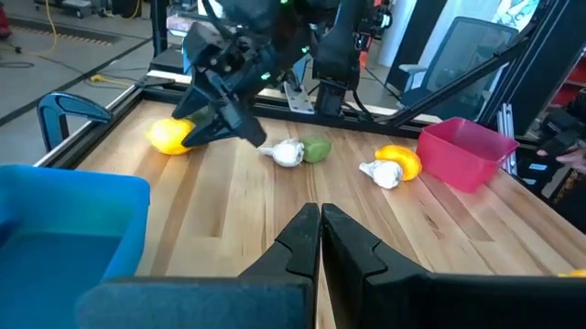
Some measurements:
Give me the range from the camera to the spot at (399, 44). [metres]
3.774 meters

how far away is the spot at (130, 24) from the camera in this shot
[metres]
4.814 meters

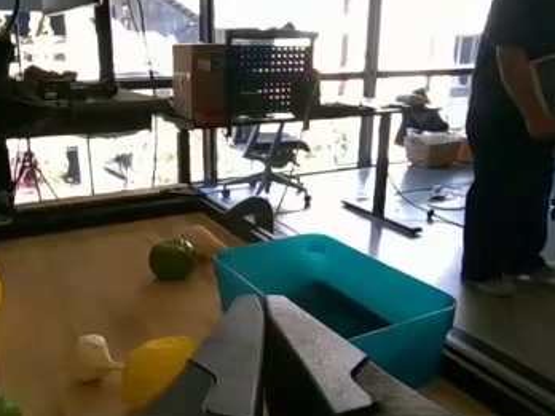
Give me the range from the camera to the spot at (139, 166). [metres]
3.314 meters

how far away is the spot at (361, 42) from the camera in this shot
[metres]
4.256 meters

